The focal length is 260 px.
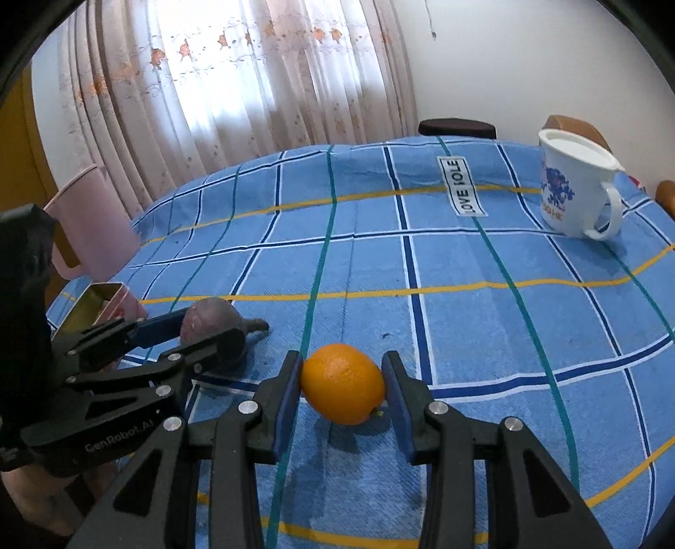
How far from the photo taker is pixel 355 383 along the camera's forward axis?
102 millimetres

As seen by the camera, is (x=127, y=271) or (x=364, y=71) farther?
(x=364, y=71)

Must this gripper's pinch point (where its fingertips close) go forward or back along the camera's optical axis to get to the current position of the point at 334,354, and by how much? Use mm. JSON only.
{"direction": "back", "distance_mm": 19}

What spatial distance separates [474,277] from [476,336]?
5.6 centimetres

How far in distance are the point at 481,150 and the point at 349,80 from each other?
1635 mm

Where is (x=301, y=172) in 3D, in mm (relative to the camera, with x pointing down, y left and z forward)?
(-158, 51, 321)

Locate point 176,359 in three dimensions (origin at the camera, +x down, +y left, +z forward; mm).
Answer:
(32, 76, 100)

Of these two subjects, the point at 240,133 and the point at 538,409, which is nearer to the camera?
the point at 538,409

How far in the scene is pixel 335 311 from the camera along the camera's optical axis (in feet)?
0.60

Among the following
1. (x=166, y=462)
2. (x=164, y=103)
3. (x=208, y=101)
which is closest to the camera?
(x=166, y=462)

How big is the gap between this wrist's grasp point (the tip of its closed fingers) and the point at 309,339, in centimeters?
4.7

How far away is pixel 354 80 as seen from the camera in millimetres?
1352

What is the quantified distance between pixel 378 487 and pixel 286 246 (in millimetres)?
229

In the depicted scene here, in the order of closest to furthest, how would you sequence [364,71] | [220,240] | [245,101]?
[220,240] → [245,101] → [364,71]

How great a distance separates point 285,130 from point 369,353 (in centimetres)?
138.9

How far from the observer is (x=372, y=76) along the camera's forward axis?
4.672 feet

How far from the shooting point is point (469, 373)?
0.412 feet

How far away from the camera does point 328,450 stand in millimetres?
114

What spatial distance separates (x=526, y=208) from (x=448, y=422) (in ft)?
0.93

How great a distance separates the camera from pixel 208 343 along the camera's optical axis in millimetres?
125

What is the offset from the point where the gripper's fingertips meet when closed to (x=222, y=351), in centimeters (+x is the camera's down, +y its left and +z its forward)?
(-0.2, 6.8, 0.5)

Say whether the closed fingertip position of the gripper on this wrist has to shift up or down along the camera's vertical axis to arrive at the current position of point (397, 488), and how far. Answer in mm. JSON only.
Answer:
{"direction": "down", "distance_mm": 55}

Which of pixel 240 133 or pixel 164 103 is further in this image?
pixel 240 133

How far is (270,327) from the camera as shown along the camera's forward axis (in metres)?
0.19

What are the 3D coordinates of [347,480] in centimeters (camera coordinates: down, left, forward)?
(9.1, -0.4, 10.1)

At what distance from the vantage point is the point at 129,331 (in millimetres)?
131

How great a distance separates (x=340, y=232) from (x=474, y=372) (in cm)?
18.5
